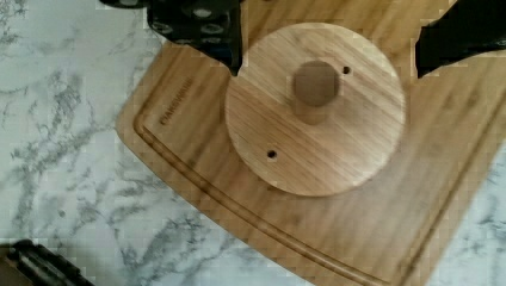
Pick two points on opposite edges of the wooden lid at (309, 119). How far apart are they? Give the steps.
True size ~ 14.1 cm
Edge pixels: (274, 185), (357, 33)
Size in the image = sqrt((357 - 274)**2 + (185 - 33)**2) = 173 px
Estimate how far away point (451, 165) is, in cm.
30.3
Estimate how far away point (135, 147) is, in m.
0.334
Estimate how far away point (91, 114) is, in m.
0.365
